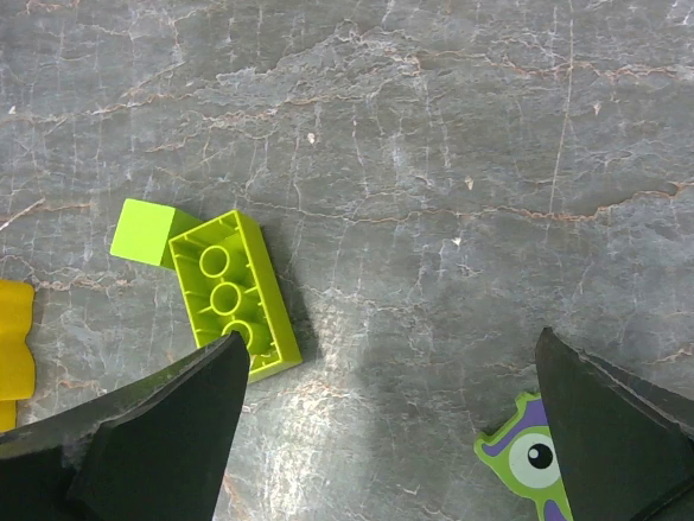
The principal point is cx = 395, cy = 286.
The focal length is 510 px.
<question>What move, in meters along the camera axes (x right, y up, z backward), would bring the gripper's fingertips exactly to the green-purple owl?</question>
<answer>(0.046, -0.040, -0.019)</answer>
